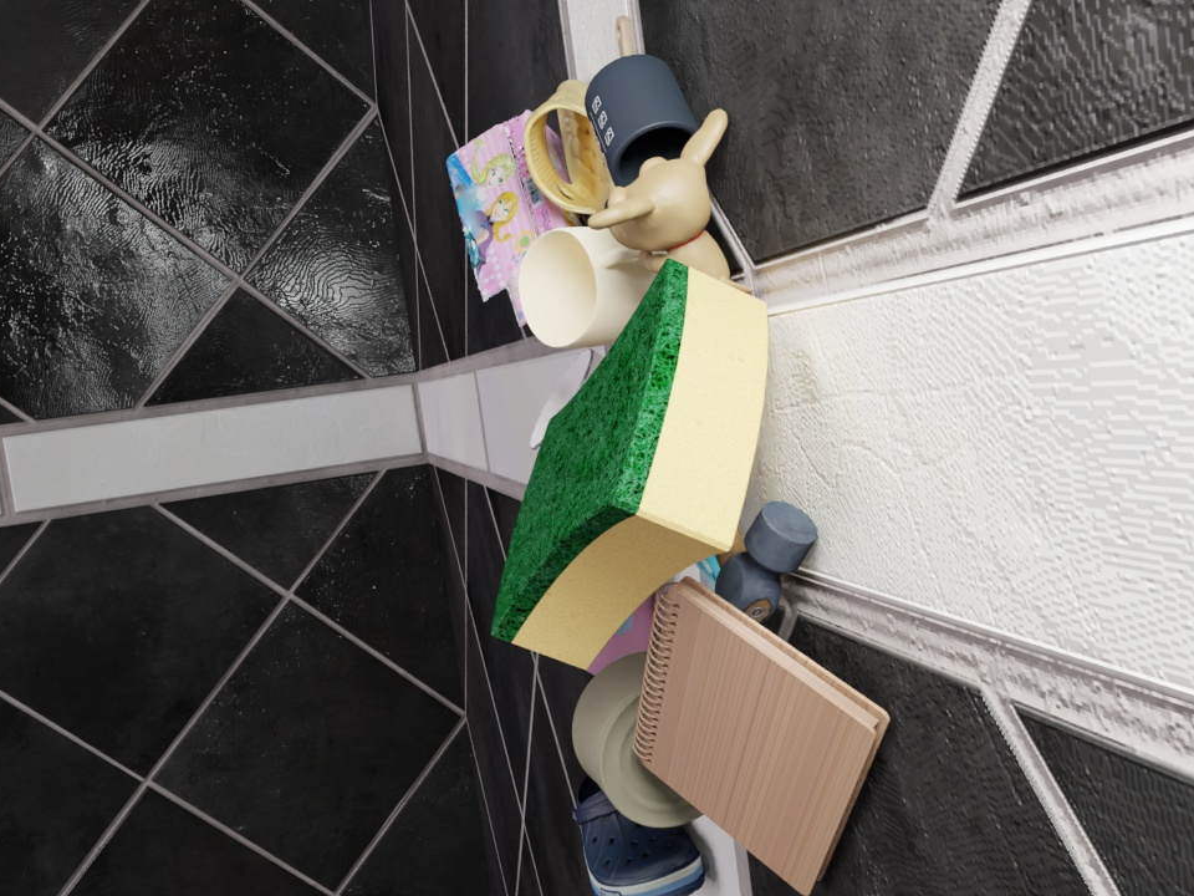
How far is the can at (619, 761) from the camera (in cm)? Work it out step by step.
Opposite edges: (614, 661), (669, 828)
True size: about 14.6 cm
Size in the image = sqrt((669 - 614)^2 + (828 - 661)^2) = 176 px
Focal length: about 1140 px
Depth = focal length * true size / size in the image = 1140 * 14.6 / 176 = 94.6 cm
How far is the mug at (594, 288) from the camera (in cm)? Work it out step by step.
Opposite edges: (517, 278), (654, 278)
True size: about 11.3 cm
Size in the image = 654 - 517 = 137 px
Depth = focal length * true size / size in the image = 1140 * 11.3 / 137 = 94.0 cm
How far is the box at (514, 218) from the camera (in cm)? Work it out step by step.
Opposite edges: (479, 135), (525, 324)
True size: about 19.1 cm
Size in the image = sqrt((525 - 479)^2 + (324 - 135)^2) = 195 px
Depth = focal length * true size / size in the image = 1140 * 19.1 / 195 = 111.7 cm
